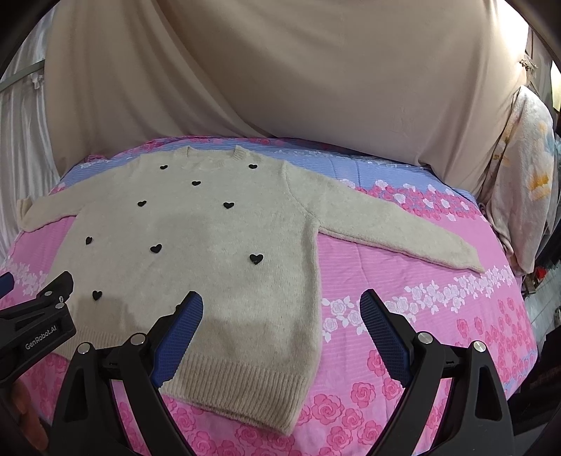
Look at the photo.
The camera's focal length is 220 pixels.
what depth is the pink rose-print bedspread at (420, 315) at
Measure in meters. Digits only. 0.266
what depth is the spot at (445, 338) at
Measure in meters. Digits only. 0.238
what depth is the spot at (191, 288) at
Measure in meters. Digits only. 0.262
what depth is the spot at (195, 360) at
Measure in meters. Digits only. 0.201
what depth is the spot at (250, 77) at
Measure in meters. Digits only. 0.398
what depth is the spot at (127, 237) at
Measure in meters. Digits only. 0.298
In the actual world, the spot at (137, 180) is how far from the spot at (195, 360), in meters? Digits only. 0.408
